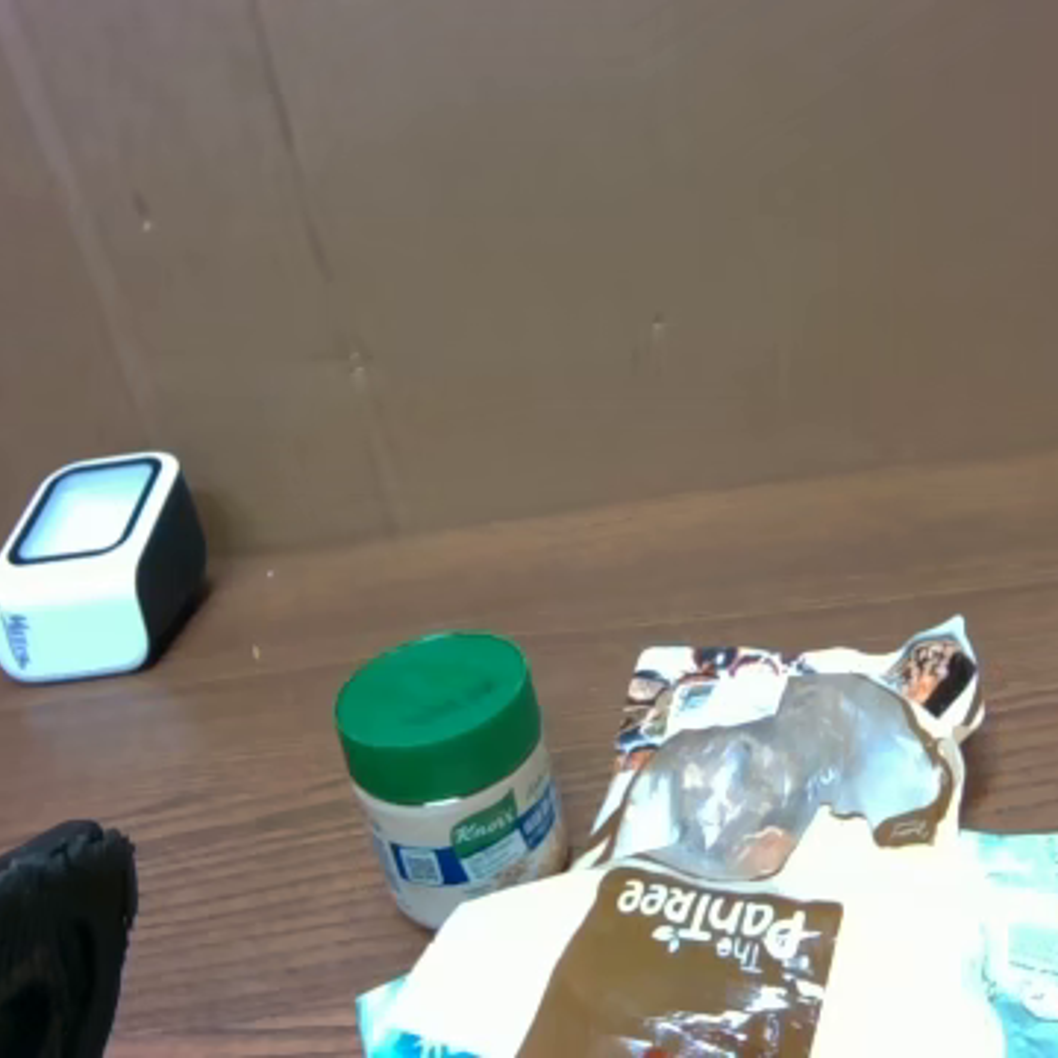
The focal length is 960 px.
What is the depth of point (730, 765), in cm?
34.3
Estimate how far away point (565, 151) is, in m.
0.55
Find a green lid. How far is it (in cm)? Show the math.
Position in the image: (439, 709)
Opposite edges: (340, 742), (534, 693)
Span in the image = sqrt((534 - 340)^2 + (742 - 693)^2) = 200 px
Physical span: about 6.2 cm
Depth = focal length * physical span / span in the image = 960 * 6.2 / 200 = 29.8 cm
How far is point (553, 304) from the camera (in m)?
0.59
